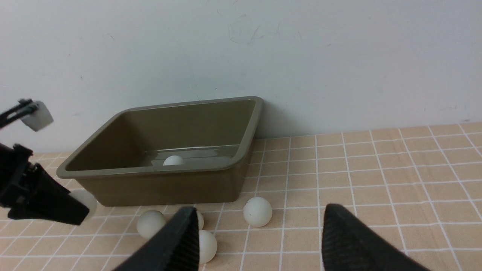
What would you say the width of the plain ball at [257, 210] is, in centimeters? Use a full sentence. The plain ball at [257, 210] is approximately 3.8 centimeters in width.
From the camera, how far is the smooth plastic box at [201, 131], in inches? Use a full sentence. Looking through the camera, the smooth plastic box at [201, 131] is about 26.5 inches away.
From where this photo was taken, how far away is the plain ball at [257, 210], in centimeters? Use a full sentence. In camera coordinates, the plain ball at [257, 210] has a depth of 44.8 centimeters.
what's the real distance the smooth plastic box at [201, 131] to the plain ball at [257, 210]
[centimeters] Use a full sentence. In the real scene, the smooth plastic box at [201, 131] and the plain ball at [257, 210] are separated by 27.0 centimeters, point to point.
